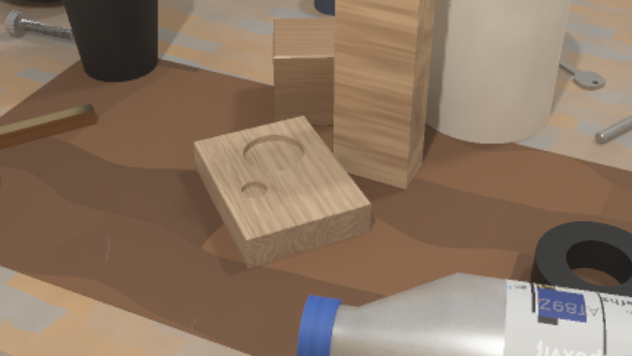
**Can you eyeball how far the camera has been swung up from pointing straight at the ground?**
about 52°

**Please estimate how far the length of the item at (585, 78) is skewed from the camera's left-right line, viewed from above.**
about 62°

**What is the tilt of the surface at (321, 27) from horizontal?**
about 0°

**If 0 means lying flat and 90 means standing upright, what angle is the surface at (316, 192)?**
about 0°

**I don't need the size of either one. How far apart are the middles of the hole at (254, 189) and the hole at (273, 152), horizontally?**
about 3.5 cm

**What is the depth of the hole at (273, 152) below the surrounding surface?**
about 0.4 cm

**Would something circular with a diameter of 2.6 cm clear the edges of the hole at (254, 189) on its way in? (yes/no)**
no

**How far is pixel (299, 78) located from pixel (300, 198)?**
about 9.8 cm

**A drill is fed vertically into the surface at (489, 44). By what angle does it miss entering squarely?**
about 90°

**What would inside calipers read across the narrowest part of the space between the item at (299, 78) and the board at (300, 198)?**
about 1.6 cm

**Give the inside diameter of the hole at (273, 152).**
about 3.5 cm

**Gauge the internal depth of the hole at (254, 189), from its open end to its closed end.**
about 0.3 cm

